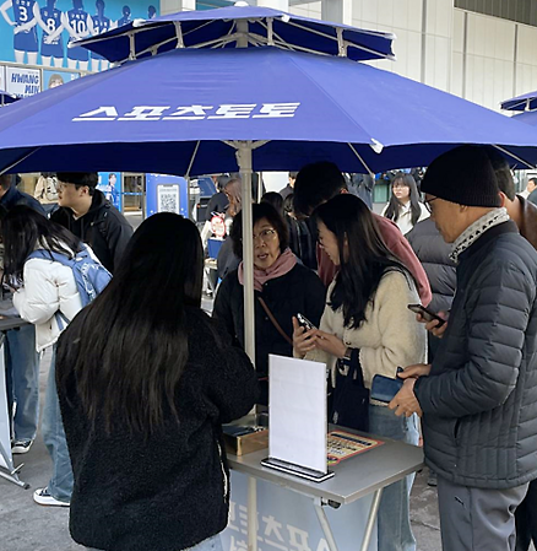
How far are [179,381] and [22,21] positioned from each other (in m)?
18.0

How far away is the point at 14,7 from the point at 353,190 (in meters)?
12.9

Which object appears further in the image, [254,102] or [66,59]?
[66,59]

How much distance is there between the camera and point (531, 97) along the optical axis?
563cm

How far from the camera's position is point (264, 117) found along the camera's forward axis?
1.93m

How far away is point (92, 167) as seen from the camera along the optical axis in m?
3.61

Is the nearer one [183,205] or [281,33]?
[281,33]

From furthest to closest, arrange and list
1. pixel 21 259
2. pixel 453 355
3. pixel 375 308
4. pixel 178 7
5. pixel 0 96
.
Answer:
pixel 178 7, pixel 0 96, pixel 21 259, pixel 375 308, pixel 453 355

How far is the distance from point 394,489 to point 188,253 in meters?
1.35

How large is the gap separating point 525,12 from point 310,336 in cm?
3687

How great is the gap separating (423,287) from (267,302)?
736 mm

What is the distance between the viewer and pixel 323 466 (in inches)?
98.8

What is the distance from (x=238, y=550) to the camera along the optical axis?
10.5 feet

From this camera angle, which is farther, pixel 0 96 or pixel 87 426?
pixel 0 96

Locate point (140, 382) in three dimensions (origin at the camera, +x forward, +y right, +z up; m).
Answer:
(2.11, -0.34, -0.29)

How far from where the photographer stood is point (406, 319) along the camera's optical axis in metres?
2.93

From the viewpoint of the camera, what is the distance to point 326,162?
3.77m

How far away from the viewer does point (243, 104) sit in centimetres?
199

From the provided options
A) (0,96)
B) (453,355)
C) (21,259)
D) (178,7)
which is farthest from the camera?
(178,7)

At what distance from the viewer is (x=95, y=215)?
538cm

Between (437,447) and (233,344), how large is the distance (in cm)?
75

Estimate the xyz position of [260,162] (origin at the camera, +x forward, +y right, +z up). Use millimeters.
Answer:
(4131, -42, 598)

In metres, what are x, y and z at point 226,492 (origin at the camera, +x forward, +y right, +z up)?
(2.41, -0.13, -0.66)
